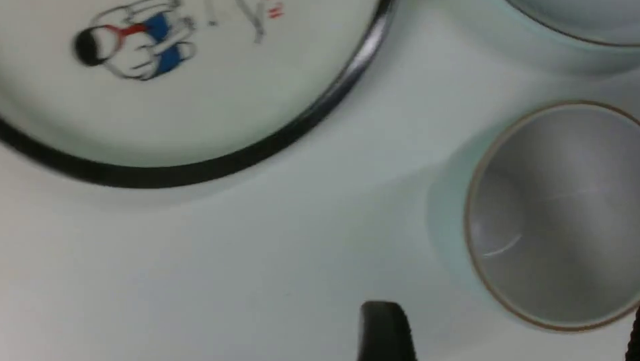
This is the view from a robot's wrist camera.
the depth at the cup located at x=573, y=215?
approx. 0.244 meters
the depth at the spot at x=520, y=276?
approx. 0.257 meters
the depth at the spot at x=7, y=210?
approx. 0.236 meters
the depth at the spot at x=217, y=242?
approx. 0.249 meters
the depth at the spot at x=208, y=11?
approx. 0.250 meters
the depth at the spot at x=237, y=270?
approx. 0.250 meters
